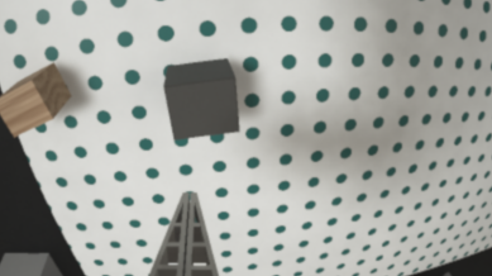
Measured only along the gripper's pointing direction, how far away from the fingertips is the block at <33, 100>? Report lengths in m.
0.093
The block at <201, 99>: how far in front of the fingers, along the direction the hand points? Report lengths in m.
0.096
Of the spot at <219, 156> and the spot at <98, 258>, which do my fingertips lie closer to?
spot at <219, 156>
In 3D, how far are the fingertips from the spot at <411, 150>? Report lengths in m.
0.313
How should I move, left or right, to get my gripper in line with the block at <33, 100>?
left
